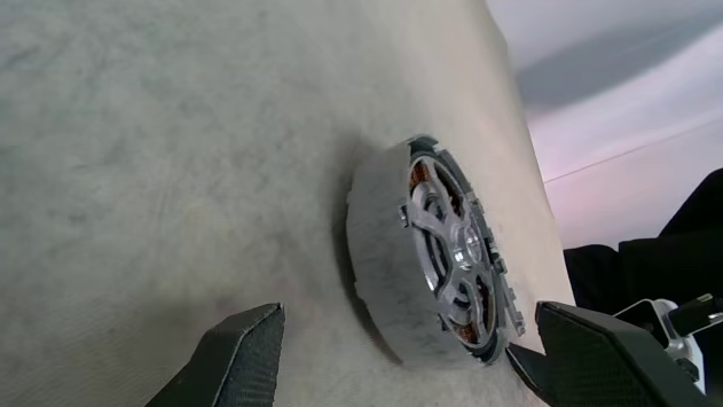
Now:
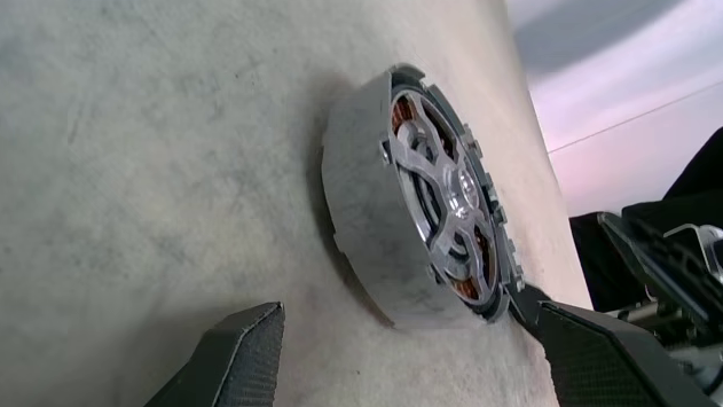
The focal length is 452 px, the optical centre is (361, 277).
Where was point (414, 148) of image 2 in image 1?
[426, 208]
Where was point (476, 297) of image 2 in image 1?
[475, 341]
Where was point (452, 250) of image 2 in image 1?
[456, 299]
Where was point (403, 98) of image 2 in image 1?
[419, 163]
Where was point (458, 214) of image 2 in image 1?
[463, 267]
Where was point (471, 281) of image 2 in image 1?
[471, 326]
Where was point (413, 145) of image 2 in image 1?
[425, 205]
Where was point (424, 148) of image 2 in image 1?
[435, 207]
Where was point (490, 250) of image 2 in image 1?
[490, 297]
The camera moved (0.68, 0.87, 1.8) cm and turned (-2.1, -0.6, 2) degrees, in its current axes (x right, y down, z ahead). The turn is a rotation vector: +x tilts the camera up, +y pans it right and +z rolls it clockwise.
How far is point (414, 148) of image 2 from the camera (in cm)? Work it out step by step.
In image 1: (426, 208)
Lens distortion: small
Without the rotation = (426, 208) rotated by (2.1, 0.6, -2) degrees = (429, 188)
Disparity in y = 188 − 148 = 40 px
Pixels from centre = 188 − 277 = -89 px
Depth = (focal length × move down − pixels from centre × move ahead) ÷ disparity = (452 × 0.87 − (-89) × 1.8) ÷ 40 = (393.24 − (-160.2)) ÷ 40 = 553.44 ÷ 40 = 13.8 cm
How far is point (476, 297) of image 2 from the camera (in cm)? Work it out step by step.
In image 1: (475, 341)
Lens distortion: small
Without the rotation = (475, 341) rotated by (2.1, 0.6, -2) degrees = (481, 320)
Disparity in y = 320 − 297 = 23 px
Pixels from centre = 320 − 277 = 43 px
Depth = (focal length × move down − pixels from centre × move ahead) ÷ disparity = (452 × 0.87 − 43 × 1.8) ÷ 23 = (393.24 − 77.4) ÷ 23 = 315.84 ÷ 23 = 13.7 cm
